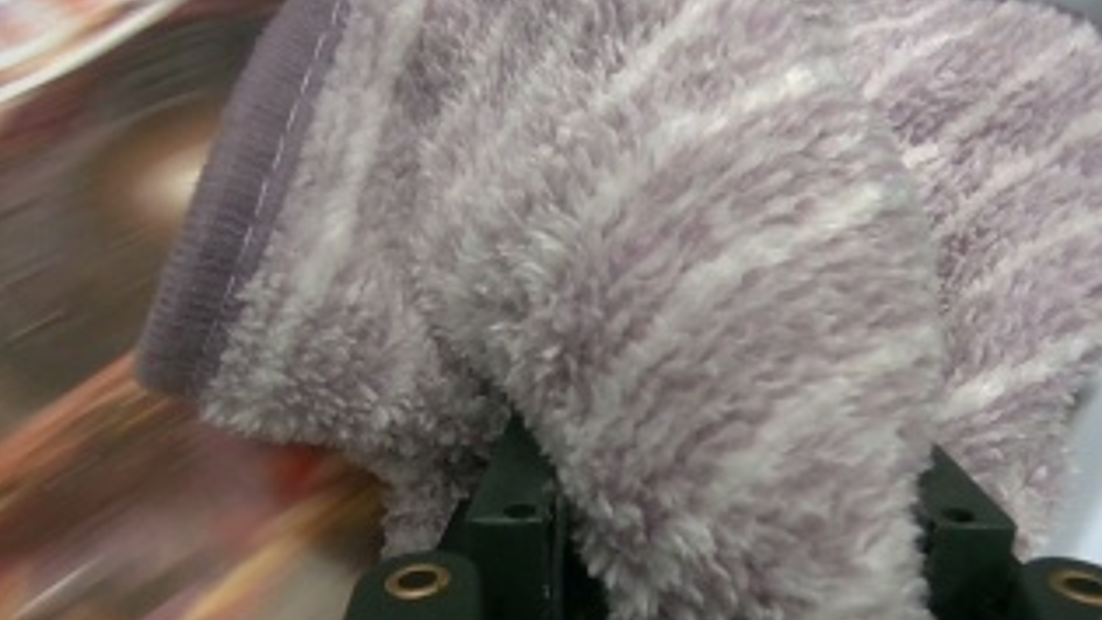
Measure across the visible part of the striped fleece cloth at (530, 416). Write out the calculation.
Actual size ≈ 10.5 cm
Endpoints: (208, 416), (1072, 416)
Size in pixels = 1072 − 208 = 864 px
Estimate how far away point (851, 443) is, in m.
0.07
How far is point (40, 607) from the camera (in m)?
0.11
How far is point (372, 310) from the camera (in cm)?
8.7
